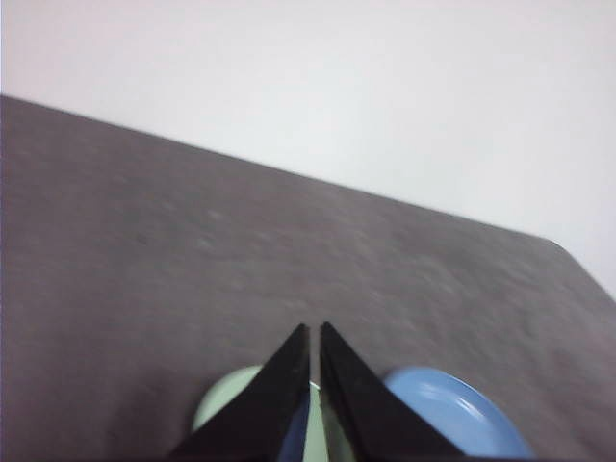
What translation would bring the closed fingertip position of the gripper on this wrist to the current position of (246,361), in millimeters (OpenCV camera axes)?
(-72, 106, 334)

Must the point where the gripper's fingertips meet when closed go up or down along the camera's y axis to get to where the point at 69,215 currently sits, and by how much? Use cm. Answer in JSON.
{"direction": "up", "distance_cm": 4.9}

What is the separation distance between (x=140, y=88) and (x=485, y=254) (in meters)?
0.73

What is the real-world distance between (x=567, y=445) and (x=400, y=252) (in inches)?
14.43

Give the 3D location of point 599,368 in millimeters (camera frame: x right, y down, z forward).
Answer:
(492, 237, 759)

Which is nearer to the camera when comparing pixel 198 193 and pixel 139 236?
pixel 139 236

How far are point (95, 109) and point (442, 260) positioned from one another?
0.65 meters

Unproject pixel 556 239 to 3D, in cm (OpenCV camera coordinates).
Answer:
(64.8, 2.1, 117.8)

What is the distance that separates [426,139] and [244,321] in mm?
569

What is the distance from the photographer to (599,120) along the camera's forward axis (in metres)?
0.97

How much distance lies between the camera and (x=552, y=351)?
735mm

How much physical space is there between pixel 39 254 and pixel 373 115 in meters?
0.59

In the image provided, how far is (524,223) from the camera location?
1111mm

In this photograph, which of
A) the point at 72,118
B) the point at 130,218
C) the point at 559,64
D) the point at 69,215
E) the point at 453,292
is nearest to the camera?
the point at 69,215

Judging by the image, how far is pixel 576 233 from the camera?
47.00 inches

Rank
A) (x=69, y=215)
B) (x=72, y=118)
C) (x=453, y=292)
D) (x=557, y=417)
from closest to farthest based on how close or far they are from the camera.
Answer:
(x=69, y=215) < (x=557, y=417) < (x=72, y=118) < (x=453, y=292)

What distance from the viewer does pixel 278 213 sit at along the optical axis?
2.342 feet

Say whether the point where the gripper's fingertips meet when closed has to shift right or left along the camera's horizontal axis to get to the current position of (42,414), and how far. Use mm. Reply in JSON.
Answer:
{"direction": "left", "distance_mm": 211}

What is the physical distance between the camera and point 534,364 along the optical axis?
0.68m

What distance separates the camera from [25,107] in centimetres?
64.9

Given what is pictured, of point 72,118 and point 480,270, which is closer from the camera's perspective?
point 72,118

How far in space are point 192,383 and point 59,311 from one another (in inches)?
5.57

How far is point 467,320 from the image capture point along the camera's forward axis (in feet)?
2.30

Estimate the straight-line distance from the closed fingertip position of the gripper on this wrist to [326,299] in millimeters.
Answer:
473

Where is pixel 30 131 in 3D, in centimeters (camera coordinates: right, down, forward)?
(-39.6, -13.9, 60.9)

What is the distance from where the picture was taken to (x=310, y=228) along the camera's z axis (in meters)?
0.72

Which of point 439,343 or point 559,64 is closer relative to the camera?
point 439,343
